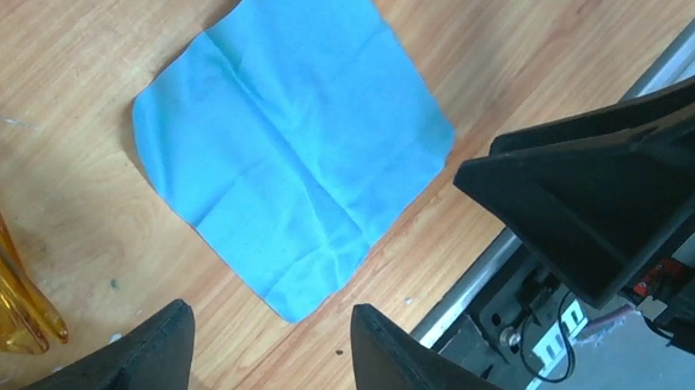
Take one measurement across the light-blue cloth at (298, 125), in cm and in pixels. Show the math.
Actual size ≈ 12.7 cm
Edge pixels: (202, 234), (387, 27)
Apparent size = √((387 − 202)² + (234 − 27)²) = 278 px
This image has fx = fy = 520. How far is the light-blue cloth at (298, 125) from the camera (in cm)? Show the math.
Depth = focal length × actual size ÷ apparent size = 520 × 12.7 ÷ 278 = 23.8 cm
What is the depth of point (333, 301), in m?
0.273
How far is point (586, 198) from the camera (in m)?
0.194
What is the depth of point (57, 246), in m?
0.203
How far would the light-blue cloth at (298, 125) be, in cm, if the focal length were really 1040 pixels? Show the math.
Depth = focal length × actual size ÷ apparent size = 1040 × 12.7 ÷ 278 = 47.5 cm
